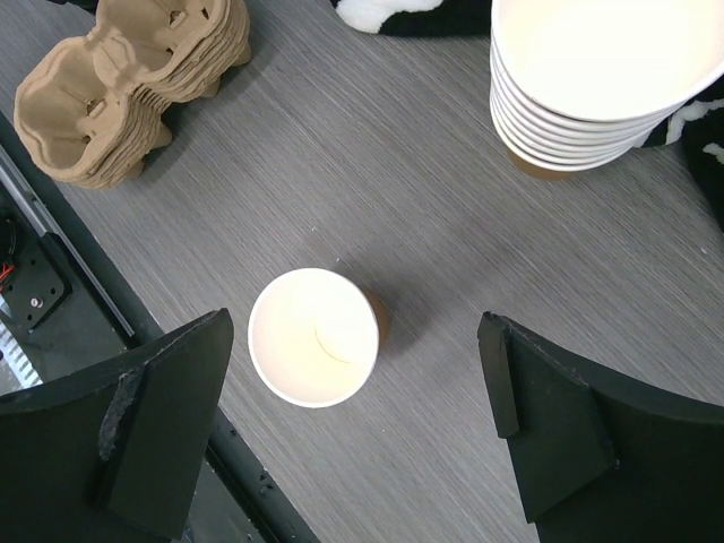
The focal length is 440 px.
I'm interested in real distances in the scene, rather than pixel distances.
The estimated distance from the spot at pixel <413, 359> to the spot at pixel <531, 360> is 24.9 centimeters.
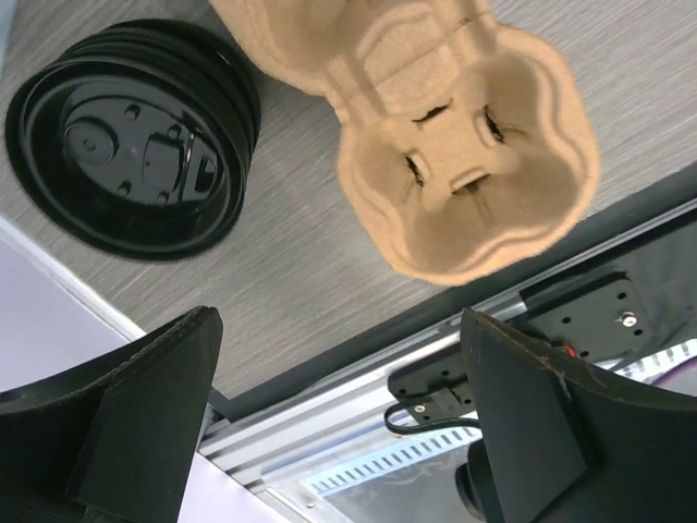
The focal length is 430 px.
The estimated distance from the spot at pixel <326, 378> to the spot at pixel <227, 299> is 11.8 centimeters.
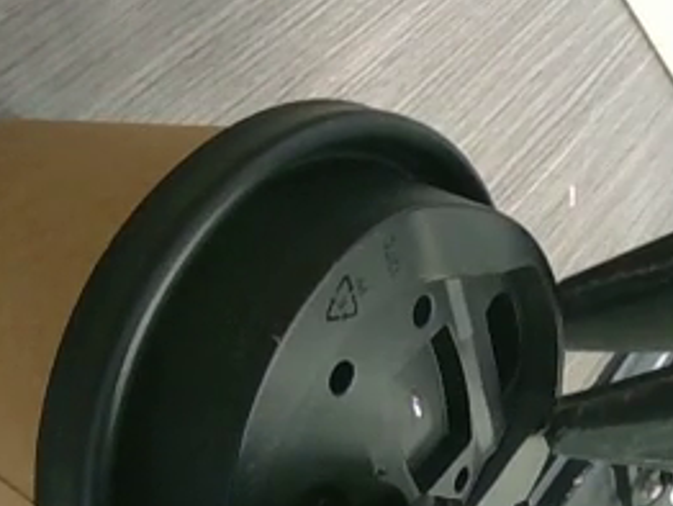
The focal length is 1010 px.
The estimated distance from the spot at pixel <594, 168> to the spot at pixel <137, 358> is 30.1 centimeters.
